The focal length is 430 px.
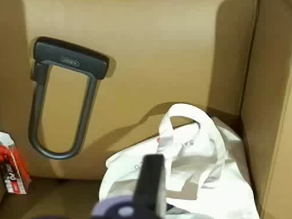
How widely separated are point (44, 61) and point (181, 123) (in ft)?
1.022

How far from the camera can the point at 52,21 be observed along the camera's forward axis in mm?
851

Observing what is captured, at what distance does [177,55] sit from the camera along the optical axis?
0.880 meters

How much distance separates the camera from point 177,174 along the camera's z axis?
822 millimetres

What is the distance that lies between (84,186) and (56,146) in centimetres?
14.2

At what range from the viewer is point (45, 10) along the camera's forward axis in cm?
84.2

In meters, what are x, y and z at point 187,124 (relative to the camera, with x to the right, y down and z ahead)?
(0.092, 0.033, 0.954)

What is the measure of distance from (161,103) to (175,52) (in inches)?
4.73

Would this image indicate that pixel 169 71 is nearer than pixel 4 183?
Yes

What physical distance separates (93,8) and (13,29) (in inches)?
6.32

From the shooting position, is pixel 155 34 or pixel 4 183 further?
pixel 4 183

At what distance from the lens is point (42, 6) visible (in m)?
0.839

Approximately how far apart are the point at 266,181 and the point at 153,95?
1.000 ft

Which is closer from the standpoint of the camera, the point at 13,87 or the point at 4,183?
the point at 13,87

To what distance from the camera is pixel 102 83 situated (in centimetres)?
90.8

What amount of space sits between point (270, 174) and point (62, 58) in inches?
17.87

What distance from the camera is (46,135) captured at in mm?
981

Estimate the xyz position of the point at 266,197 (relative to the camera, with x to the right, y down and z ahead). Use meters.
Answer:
(0.227, 0.164, 0.778)

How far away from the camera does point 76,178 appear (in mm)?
1063

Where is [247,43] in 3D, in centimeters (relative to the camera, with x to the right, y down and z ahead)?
(21.3, -13.8, 88.3)

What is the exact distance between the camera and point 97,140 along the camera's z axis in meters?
0.980
